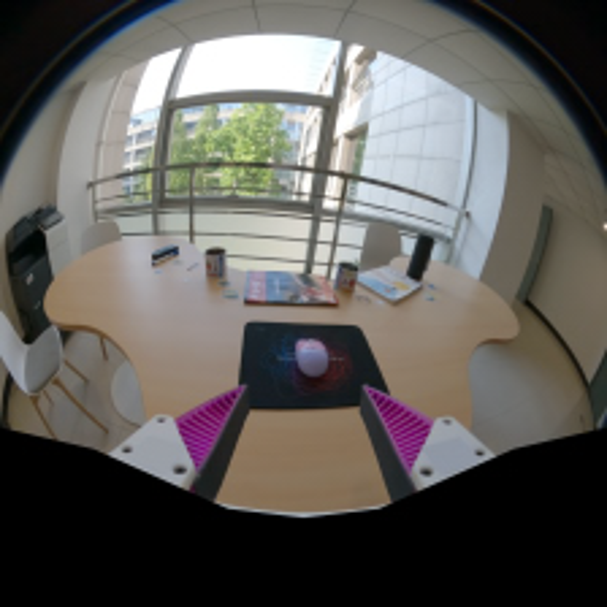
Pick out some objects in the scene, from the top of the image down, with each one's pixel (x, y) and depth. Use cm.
white chair: [380, 242], 167.1 cm
black cylindrical speaker: [424, 247], 90.8 cm
mug: [215, 258], 71.1 cm
mug: [348, 272], 74.2 cm
magazine: [388, 283], 87.5 cm
magazine: [261, 285], 72.6 cm
pink computer mouse: [310, 353], 46.0 cm
black mouse pad: [269, 372], 44.9 cm
white chair: [126, 391], 102.4 cm

